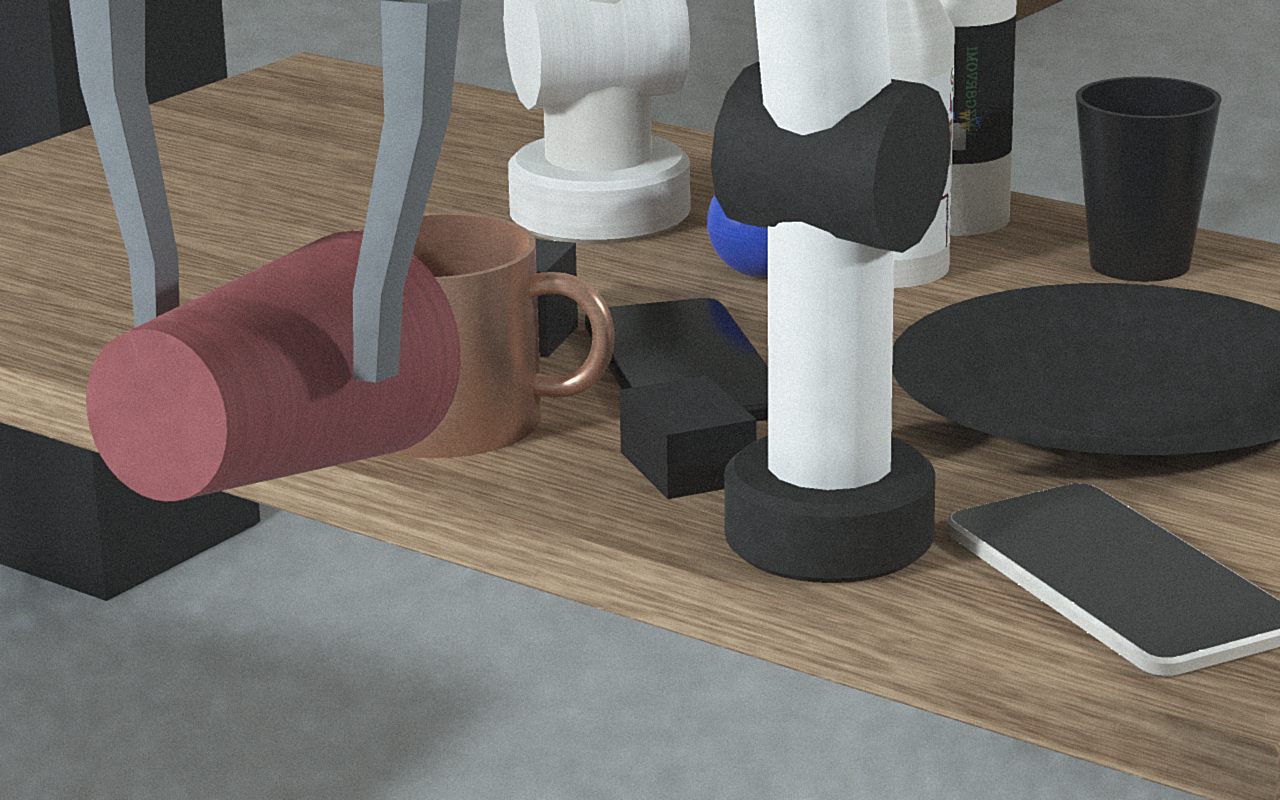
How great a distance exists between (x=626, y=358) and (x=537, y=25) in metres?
0.224

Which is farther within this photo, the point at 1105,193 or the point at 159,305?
the point at 1105,193

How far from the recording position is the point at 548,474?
1.303 m

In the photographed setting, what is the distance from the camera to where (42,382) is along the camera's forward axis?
1.417 m

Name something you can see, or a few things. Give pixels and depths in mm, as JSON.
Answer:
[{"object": "cup", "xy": [1144, 172], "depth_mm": 1484}]

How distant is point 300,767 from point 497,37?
235.3 centimetres

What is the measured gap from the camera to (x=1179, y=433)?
4.337 ft

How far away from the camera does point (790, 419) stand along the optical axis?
1.193m

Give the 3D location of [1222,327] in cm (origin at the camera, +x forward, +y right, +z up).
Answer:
(142.3, 27.9, 3.5)

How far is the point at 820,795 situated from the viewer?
8.243ft

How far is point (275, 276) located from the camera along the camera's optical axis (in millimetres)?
877

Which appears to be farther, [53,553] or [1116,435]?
[53,553]

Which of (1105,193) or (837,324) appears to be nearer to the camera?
(837,324)

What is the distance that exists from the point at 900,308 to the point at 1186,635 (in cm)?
38.7

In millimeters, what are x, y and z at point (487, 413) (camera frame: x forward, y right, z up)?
(1320, -68, -6)

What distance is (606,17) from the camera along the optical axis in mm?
1547

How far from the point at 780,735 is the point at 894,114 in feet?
5.037

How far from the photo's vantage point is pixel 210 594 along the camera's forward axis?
9.489 feet
